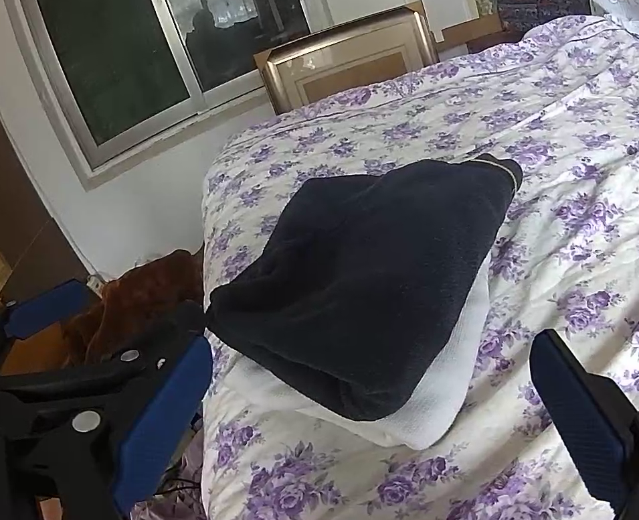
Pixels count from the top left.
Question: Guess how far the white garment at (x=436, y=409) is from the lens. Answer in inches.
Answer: about 9.0 inches

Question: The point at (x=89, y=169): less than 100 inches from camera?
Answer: yes

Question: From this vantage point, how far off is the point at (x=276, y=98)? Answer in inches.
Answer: about 55.8 inches

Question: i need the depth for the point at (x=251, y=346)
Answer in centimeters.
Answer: about 26.6 centimeters

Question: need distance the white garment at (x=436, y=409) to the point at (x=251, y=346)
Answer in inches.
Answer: about 4.9 inches

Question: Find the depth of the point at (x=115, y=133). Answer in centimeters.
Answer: about 152.3 centimeters

